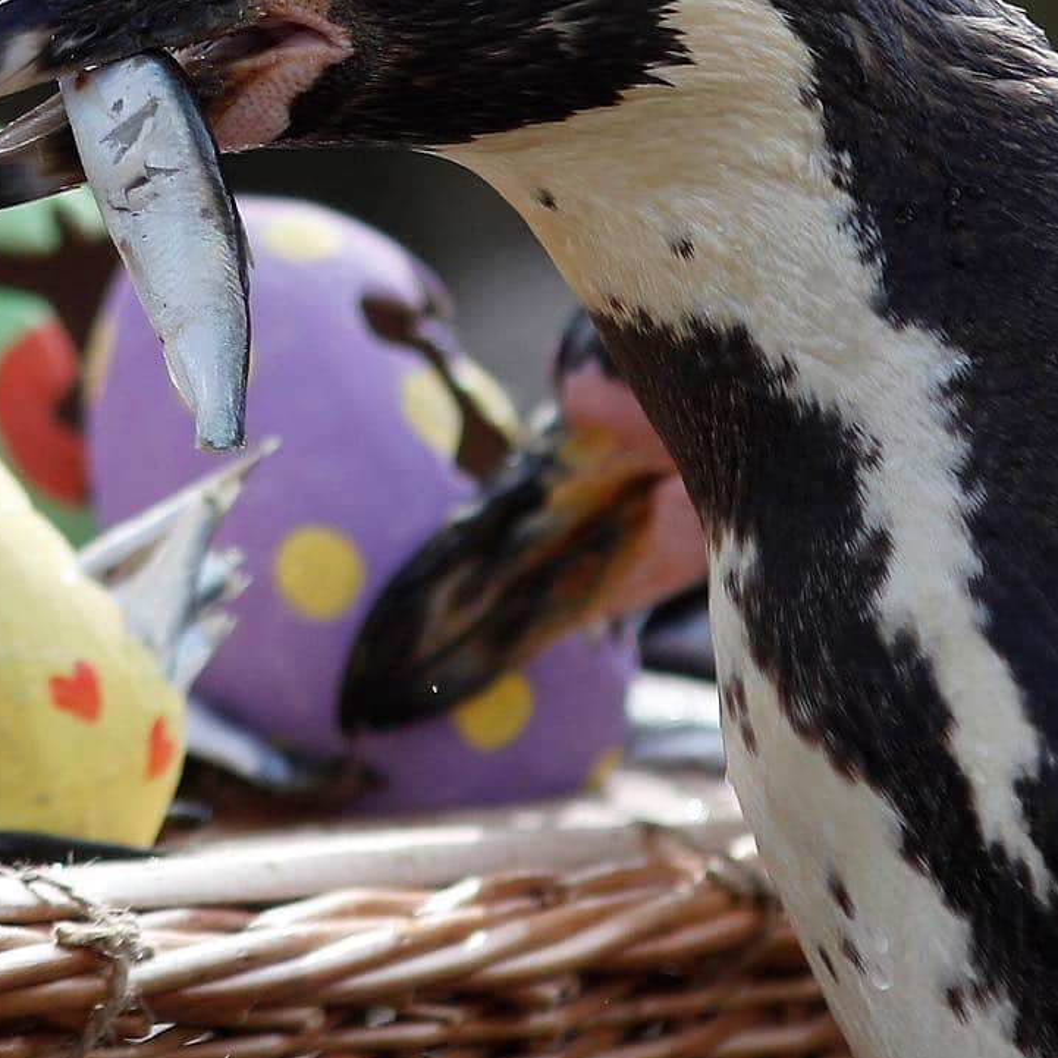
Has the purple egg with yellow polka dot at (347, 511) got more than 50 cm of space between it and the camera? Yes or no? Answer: Yes
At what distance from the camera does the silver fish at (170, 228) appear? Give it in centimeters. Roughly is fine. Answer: Approximately 58 cm
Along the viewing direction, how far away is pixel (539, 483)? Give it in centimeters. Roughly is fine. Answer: Approximately 85 cm
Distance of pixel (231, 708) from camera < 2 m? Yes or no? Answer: Yes
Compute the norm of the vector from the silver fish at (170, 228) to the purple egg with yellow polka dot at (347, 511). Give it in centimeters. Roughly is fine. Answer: Approximately 30 cm
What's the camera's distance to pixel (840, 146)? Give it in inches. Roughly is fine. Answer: Approximately 23 in
